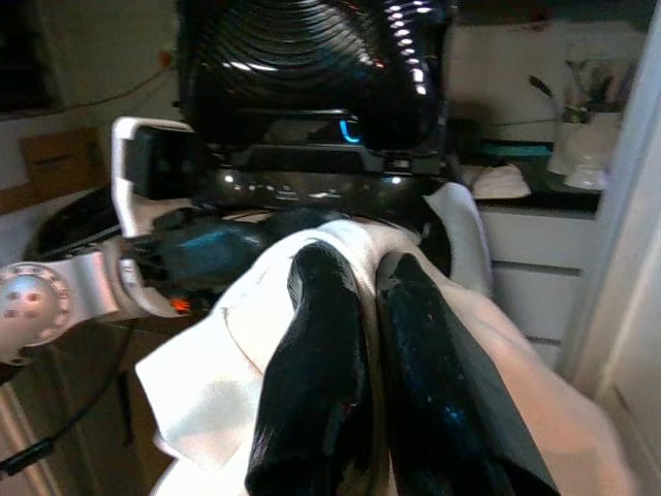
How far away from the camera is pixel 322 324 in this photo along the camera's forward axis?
6.4 cm

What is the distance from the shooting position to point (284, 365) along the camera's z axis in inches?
2.41

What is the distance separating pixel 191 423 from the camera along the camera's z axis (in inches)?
4.20

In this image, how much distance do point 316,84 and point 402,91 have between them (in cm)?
13.7

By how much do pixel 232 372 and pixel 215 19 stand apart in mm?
706

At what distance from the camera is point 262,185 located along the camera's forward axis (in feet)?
2.642

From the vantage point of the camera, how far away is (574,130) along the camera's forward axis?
3.373 feet

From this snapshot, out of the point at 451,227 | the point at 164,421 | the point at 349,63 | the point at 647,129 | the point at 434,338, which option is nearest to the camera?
the point at 434,338

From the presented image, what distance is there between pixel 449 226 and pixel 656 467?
1.028ft

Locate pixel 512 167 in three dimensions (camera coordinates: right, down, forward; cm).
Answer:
(47.4, -19.1, 107.0)

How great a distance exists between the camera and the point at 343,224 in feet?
0.365

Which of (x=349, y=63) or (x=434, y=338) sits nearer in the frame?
(x=434, y=338)

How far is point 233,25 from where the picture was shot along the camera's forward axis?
66.8 cm

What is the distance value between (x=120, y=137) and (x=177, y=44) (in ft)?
1.867

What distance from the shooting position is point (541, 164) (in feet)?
3.668

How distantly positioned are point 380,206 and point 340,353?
692mm

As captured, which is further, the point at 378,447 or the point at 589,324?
the point at 589,324

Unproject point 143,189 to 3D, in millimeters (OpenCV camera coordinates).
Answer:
(-106, -30, 238)

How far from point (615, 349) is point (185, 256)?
0.930 ft

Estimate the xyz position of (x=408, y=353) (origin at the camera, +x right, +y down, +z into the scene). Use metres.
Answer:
(0.012, 0.017, 0.063)

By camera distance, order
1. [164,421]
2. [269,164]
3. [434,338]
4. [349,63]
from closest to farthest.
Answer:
[434,338] → [164,421] → [349,63] → [269,164]

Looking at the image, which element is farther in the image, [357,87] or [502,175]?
[502,175]

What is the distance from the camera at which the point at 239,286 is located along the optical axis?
12.6cm
